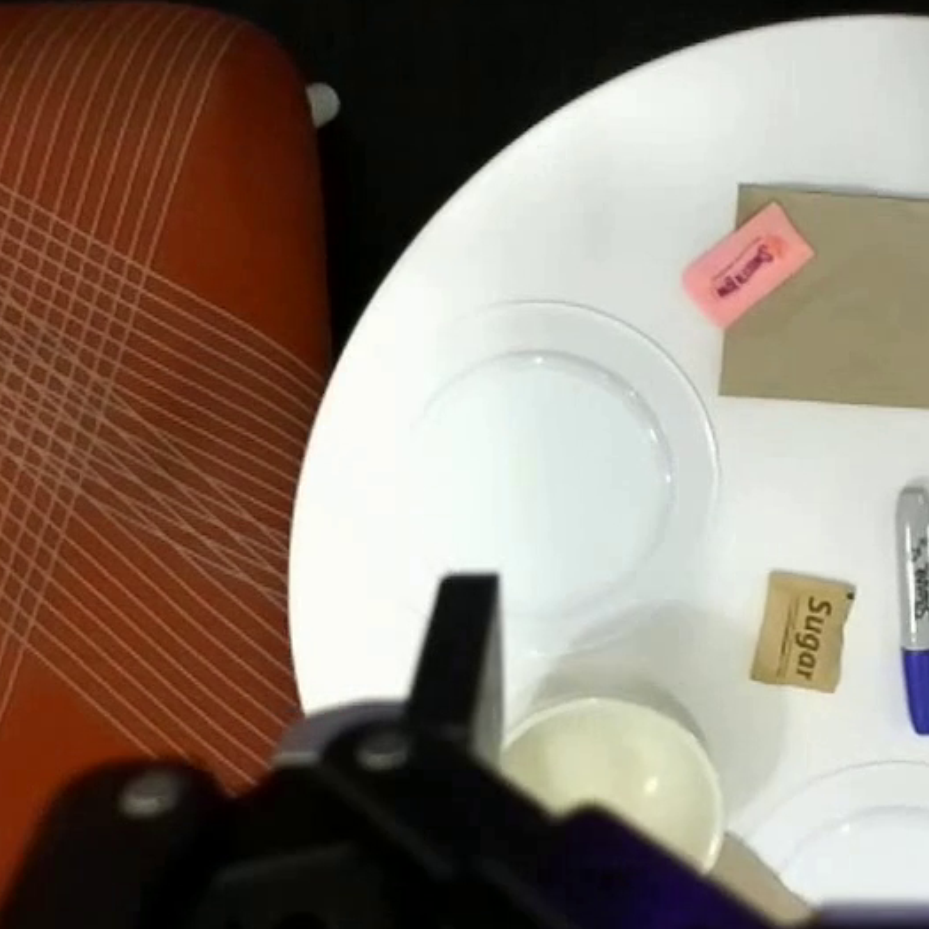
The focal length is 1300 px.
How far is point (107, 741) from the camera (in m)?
0.980
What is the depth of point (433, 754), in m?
0.115
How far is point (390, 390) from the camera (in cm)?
65.5
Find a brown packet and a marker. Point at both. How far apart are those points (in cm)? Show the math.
Brown packet: at (805, 633), depth ~ 69.7 cm
Marker: at (922, 603), depth ~ 68.1 cm
Difference in the image plane ~ 6.1 cm
Depth difference = 69.7 - 68.1 = 1.6 cm
Distance = sqrt(difference in the image plane**2 + depth difference**2) = sqrt(6.1**2 + 1.6**2) = 6.3 cm
